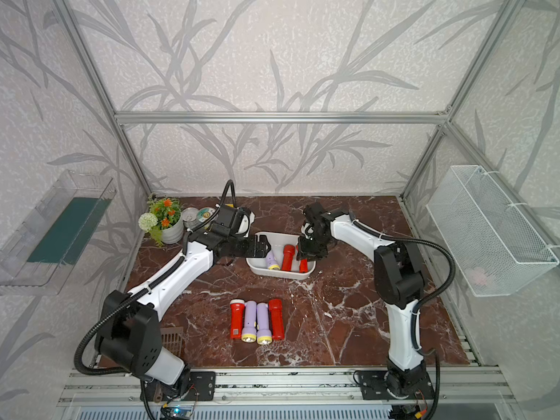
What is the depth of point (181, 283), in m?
0.52
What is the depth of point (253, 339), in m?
0.82
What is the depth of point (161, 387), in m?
0.69
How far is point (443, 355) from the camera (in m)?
0.82
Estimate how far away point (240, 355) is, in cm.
81.1
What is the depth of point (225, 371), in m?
0.79
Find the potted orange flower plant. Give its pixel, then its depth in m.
(164, 221), 0.969 m
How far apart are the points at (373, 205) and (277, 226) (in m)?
0.45
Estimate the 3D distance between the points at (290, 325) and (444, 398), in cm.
45.5
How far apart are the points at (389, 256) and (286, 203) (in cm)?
69.3
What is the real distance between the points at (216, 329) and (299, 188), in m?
0.71
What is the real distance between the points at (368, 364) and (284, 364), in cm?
25.2
